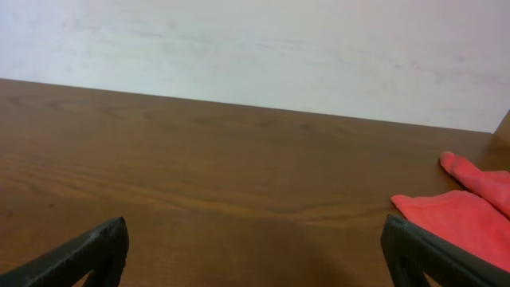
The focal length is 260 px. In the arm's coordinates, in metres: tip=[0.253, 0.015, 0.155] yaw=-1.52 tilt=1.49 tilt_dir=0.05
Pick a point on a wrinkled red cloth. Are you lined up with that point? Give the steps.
Wrinkled red cloth: at (456, 214)
Going straight down, the gripper lands: below the picture
Gap right in the picture: about 0.294 m
Gap up in the picture: about 0.199 m
Picture right, in the arm's axes = (cos(yaw), sin(yaw)) = (cos(-1.52), sin(-1.52)) = (0.051, -0.999)
Picture up, in the arm's axes = (-sin(yaw), cos(yaw)) = (0.999, 0.051)
Move = gap right * picture right + gap up * picture up = 0.294 * (0.051, -0.999) + 0.199 * (0.999, 0.051) = (0.214, -0.284) m
Goal = tip + move = (0.253, 0.015) + (0.214, -0.284) = (0.467, -0.269) m
Length of the move = sqrt(0.214^2 + (-0.284)^2) = 0.356 m
Lined up (within 0.02 m)? 0.356 >= 0.02, so no
